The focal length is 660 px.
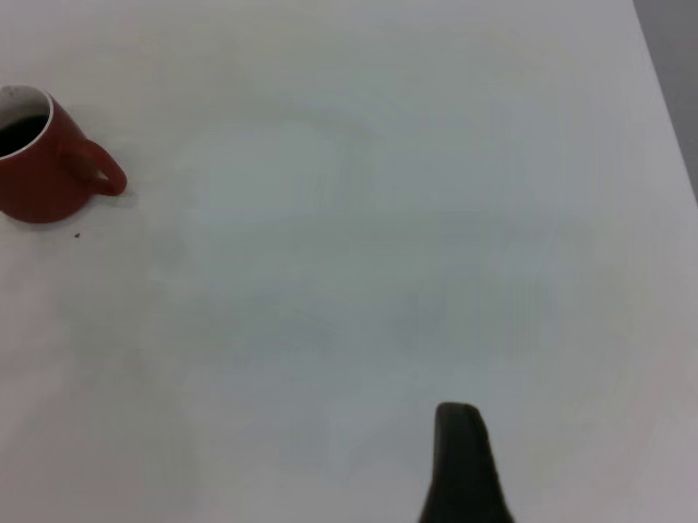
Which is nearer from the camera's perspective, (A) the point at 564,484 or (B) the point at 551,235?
(A) the point at 564,484

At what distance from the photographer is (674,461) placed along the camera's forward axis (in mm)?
463

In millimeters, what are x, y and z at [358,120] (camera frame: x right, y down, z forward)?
(14, -139, 626)

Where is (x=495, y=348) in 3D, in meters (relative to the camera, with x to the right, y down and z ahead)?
(0.117, 0.062, 0.508)

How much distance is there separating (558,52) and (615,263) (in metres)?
0.242

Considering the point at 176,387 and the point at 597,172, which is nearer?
the point at 176,387

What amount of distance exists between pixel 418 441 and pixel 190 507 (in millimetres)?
163

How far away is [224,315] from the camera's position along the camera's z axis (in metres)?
0.527

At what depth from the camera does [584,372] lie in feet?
1.631

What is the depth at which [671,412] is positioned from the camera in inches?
18.92

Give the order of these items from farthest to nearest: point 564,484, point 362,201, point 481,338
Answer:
point 362,201
point 481,338
point 564,484

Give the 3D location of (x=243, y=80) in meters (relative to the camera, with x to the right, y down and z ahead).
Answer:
(-0.098, -0.185, 0.656)

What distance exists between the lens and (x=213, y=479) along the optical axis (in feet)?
1.521

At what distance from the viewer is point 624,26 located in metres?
0.680

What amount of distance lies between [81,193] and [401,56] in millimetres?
333

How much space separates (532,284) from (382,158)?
17.6 cm

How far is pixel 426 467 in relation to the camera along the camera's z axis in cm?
46.5

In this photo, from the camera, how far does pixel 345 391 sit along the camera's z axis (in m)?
0.494

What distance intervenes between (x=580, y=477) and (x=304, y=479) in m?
0.190

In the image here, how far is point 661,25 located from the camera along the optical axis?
79.3cm

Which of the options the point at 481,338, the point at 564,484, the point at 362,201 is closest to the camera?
the point at 564,484

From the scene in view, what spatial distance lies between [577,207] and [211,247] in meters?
0.314

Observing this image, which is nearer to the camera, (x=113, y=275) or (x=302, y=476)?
(x=302, y=476)
